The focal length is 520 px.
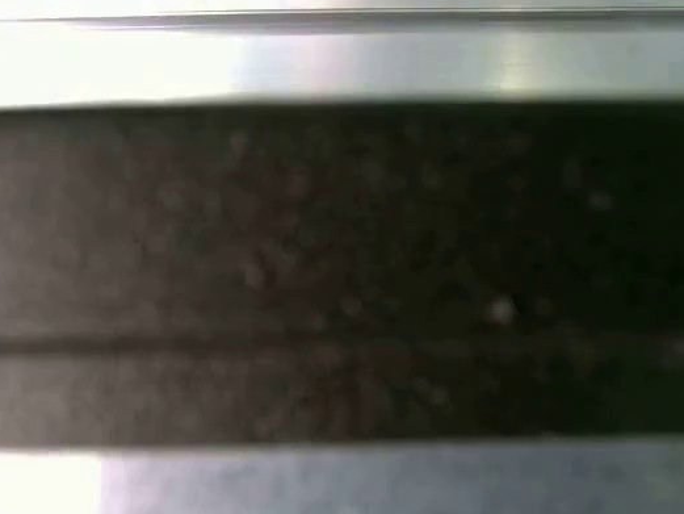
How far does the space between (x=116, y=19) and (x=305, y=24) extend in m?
0.072

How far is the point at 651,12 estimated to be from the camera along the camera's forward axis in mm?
200

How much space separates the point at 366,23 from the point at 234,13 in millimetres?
51

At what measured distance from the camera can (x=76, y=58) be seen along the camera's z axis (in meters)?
0.191

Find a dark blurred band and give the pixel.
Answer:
(311, 263)

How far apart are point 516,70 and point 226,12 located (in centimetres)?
11.2

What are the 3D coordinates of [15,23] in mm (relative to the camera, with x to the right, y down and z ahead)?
(-125, -90, 190)

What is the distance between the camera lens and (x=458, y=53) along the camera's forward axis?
0.199m

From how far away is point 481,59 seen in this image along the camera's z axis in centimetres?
19.9

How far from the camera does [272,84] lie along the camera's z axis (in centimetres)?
19.6

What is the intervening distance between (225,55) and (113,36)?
43 mm

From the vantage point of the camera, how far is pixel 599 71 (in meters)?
0.199

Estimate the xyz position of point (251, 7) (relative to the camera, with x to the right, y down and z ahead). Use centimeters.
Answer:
(-3.5, -9.5, 19.5)

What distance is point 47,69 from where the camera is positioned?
0.190m

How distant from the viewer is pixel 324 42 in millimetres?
197
